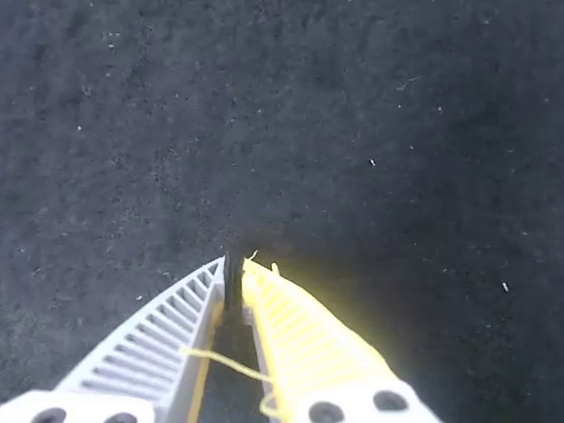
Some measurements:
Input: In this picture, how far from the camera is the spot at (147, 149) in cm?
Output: 14.0
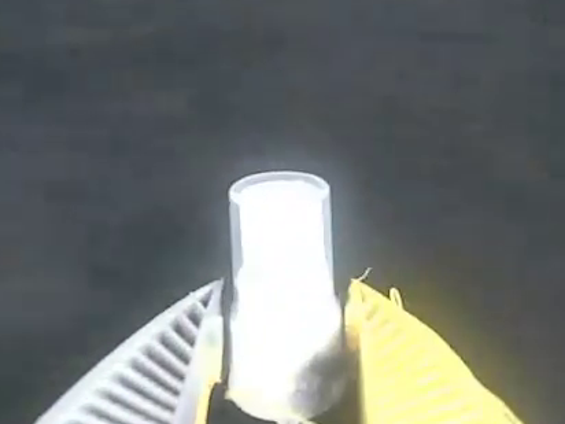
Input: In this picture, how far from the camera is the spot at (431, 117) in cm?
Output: 15.3
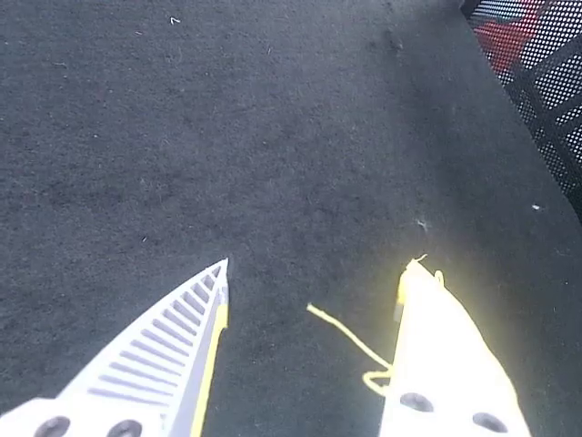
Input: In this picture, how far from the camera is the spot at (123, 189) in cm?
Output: 22.1
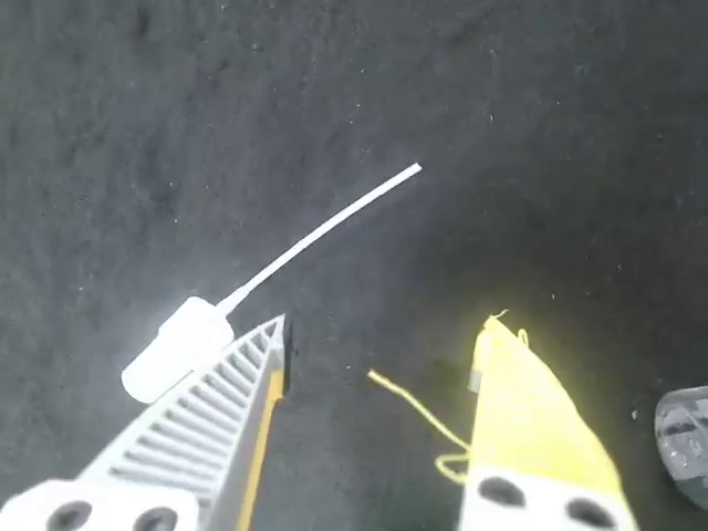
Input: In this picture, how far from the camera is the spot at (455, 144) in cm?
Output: 19.7
